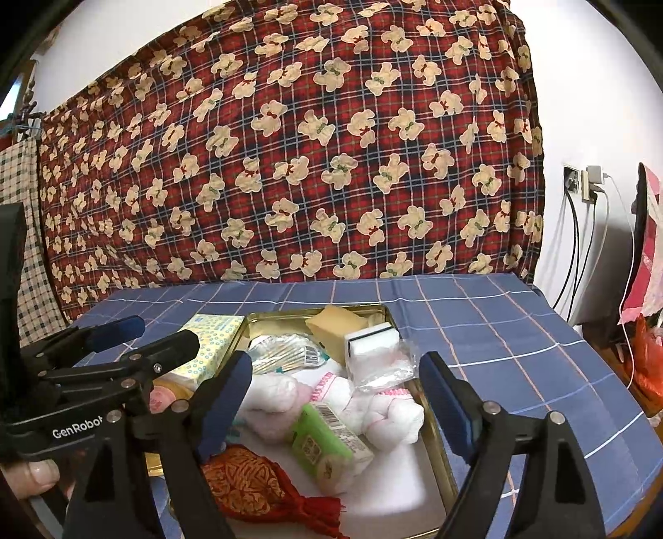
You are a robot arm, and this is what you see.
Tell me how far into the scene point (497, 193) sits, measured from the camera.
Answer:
Depth: 462 mm.
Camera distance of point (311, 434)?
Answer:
Approximately 170 mm.
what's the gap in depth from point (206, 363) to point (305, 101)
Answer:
Point (305, 101) is 151 mm farther back.
